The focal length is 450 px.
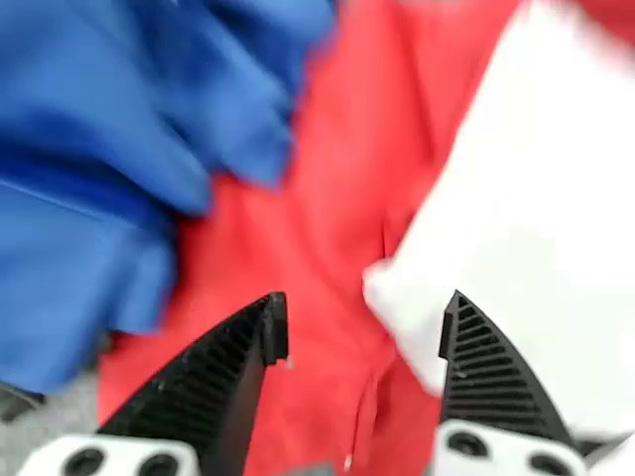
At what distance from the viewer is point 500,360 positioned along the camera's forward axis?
0.323 ft

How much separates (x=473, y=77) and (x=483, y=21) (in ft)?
0.064

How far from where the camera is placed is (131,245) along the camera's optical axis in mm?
175

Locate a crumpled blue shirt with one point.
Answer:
(108, 139)

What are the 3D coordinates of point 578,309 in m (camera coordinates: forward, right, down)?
(0.195, 0.118, 0.034)

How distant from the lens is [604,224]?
7.38 inches

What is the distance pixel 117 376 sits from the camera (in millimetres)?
196

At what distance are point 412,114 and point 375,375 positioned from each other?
0.111 metres

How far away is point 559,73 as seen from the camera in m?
0.173

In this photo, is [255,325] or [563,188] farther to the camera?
[563,188]

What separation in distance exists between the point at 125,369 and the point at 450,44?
0.187 m

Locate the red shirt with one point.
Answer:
(328, 188)

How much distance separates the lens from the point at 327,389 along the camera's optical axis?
0.655 feet

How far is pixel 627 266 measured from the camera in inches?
7.59

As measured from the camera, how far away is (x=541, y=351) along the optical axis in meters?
0.198

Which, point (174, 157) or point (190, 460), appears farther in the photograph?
point (174, 157)

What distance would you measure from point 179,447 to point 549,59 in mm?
180

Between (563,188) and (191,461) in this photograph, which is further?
(563,188)

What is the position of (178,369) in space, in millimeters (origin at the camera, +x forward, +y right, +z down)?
(96, -27, 29)

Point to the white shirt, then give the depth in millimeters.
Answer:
(542, 198), 183 millimeters
